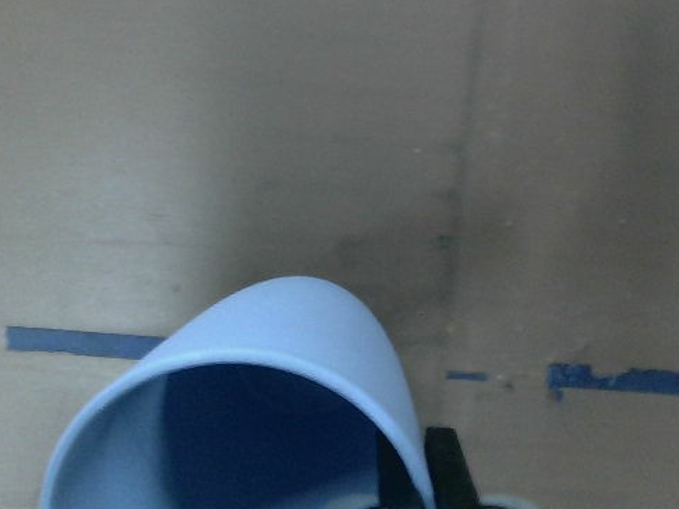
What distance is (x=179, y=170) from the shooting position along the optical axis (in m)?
0.255

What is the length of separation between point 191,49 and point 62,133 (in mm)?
60

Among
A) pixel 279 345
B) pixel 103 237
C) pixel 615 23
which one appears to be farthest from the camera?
pixel 103 237

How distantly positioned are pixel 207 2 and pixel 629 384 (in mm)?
226

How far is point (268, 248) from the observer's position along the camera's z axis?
0.258m

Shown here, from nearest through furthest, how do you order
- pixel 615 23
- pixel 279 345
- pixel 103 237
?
1. pixel 279 345
2. pixel 615 23
3. pixel 103 237

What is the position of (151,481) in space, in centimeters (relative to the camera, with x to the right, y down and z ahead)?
(-5.2, 6.3, 18.7)

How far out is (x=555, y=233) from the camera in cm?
25.2

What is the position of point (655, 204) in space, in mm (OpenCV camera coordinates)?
(125, -20, 248)

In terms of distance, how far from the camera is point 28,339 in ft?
0.881

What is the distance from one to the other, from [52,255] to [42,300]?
1.9cm

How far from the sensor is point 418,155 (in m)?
0.250

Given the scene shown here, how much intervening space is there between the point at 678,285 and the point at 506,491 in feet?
0.361

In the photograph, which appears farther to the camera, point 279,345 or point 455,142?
point 455,142

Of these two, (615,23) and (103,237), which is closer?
(615,23)

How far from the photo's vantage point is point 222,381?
0.785ft

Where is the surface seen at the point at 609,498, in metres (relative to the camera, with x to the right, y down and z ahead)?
(0.113, 0.102, 0.267)

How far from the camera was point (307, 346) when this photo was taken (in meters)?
0.166

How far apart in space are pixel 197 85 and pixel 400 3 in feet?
0.277

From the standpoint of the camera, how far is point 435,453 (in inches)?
5.61

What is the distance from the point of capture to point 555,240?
0.828ft

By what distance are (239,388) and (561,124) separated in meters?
0.160

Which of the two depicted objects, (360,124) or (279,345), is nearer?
(279,345)
